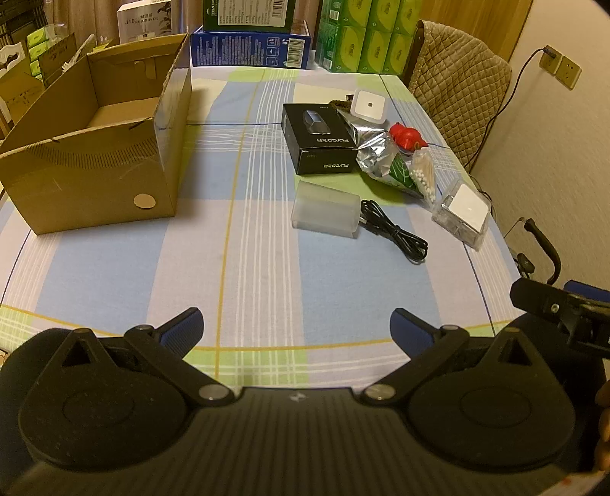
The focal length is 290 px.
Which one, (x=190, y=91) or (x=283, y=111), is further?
(x=190, y=91)

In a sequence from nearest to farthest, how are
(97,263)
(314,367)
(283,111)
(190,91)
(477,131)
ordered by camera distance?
(314,367) < (97,263) < (283,111) < (190,91) < (477,131)

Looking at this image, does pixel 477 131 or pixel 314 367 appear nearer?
pixel 314 367

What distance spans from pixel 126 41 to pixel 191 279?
0.636m

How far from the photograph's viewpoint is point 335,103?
1.581 ft

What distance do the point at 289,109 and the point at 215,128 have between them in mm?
122

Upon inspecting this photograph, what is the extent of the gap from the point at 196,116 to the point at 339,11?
0.406 meters

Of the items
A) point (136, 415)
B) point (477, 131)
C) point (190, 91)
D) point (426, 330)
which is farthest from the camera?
point (477, 131)

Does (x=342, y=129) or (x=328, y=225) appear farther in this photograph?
(x=342, y=129)

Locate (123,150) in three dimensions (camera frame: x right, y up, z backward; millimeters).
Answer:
(-159, 82, -215)

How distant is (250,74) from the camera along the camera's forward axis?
0.545m

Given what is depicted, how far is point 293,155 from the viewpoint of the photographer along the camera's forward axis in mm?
373

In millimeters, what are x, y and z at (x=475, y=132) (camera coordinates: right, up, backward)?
(661, 402, -852)

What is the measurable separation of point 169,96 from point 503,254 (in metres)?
0.480

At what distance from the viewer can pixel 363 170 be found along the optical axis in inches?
14.41

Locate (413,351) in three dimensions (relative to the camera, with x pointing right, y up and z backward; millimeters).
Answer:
(49, -47, -107)

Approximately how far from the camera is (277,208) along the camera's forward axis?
1.084ft

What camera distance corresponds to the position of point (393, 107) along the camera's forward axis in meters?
0.543

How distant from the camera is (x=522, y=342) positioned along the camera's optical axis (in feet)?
0.222

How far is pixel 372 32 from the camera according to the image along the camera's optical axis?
54.1cm

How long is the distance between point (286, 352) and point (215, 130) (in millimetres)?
346

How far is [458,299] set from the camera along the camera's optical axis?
28.3 centimetres

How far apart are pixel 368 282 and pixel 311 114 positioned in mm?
258
